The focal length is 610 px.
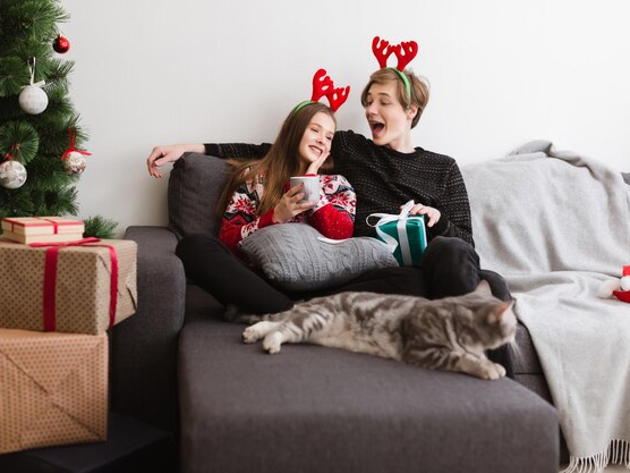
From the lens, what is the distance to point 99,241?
160 centimetres

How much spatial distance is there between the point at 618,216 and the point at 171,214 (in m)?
1.74

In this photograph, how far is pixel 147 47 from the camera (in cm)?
234

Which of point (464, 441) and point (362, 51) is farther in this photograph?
point (362, 51)

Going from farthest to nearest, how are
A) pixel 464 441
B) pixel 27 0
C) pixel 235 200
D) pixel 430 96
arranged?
pixel 430 96, pixel 235 200, pixel 27 0, pixel 464 441

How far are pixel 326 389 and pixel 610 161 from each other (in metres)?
2.20

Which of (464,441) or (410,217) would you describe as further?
(410,217)

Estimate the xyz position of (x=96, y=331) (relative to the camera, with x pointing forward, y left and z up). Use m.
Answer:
(1.43, 0.51, -0.22)

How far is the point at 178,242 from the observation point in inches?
78.9

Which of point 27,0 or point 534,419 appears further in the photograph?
point 27,0

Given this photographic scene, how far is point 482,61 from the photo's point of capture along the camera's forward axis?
8.76ft

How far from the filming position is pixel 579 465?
1737 mm

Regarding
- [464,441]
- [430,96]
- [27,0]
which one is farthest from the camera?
[430,96]

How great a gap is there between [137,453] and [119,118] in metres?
1.38

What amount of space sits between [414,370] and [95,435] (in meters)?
0.74

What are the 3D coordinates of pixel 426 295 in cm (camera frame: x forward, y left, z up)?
(184, -33, -18)

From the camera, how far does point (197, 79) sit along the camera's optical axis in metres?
2.40

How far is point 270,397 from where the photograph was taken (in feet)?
3.93

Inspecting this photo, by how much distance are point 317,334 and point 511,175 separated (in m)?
1.29

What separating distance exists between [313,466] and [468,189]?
1.56 meters

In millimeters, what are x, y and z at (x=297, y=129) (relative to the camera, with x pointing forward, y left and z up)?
(2214, 64, 384)

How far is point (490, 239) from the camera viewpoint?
239 cm

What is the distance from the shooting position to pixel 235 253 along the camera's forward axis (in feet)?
6.85
